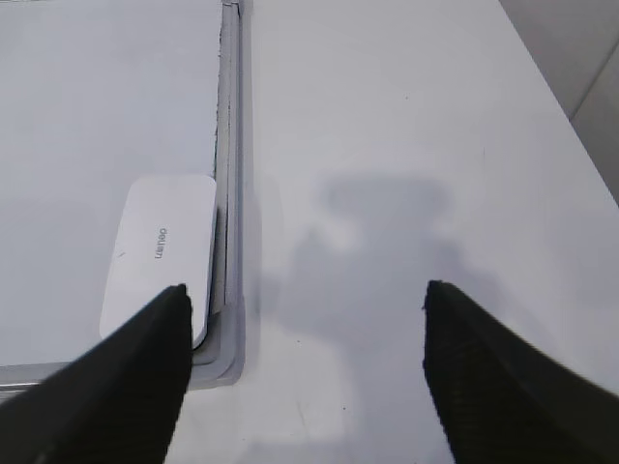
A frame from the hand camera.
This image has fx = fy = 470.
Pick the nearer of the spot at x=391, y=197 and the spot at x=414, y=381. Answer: The spot at x=414, y=381
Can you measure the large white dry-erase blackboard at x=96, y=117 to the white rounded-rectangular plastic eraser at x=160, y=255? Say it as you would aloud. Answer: Eight inches
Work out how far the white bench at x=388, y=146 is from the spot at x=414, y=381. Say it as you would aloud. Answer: Eight inches
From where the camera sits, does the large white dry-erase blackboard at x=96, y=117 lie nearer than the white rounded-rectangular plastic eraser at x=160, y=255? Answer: No
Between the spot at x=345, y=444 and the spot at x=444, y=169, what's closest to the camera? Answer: The spot at x=345, y=444
